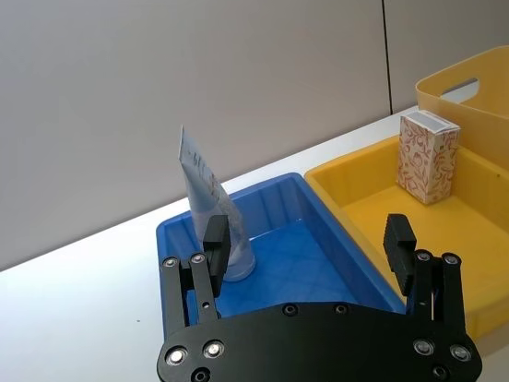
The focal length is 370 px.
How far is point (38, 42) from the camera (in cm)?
42.4
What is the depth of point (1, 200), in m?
0.49
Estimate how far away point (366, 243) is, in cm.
33.0
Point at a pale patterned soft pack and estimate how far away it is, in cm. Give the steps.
Location: (429, 137)
Opposite edges: (421, 200), (431, 114)
Apparent size = sqrt((431 - 421)^2 + (200 - 114)^2) = 87 px
Actual size ≈ 10.4 cm
Distance from the camera = focal length * actual size / apparent size = 370 * 10.4 / 87 = 44.2 cm
